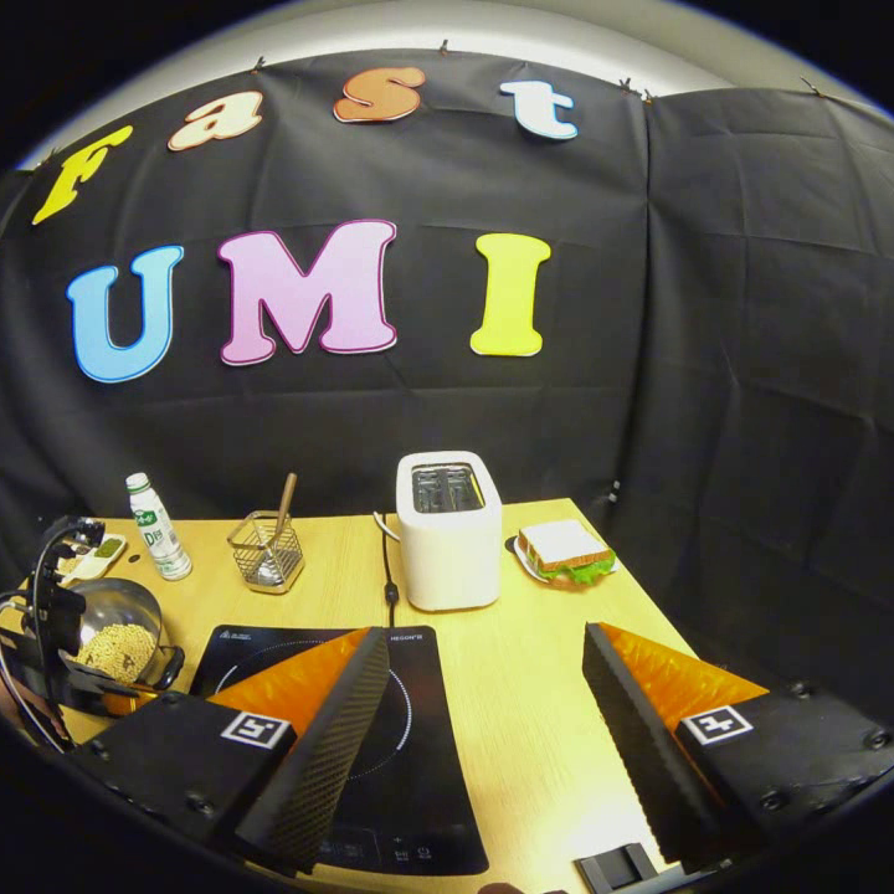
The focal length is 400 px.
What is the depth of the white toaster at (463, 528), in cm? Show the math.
True span ≈ 11.9 cm
Edges: (400, 533), (502, 526)
Apparent span = √((502 - 400)² + (533 - 526)²) = 102 px
Distance = focal length · true span / apparent span = 400 · 11.9 / 102 = 46.7 cm
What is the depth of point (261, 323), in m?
0.686
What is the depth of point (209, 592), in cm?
48.6
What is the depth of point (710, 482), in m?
0.814
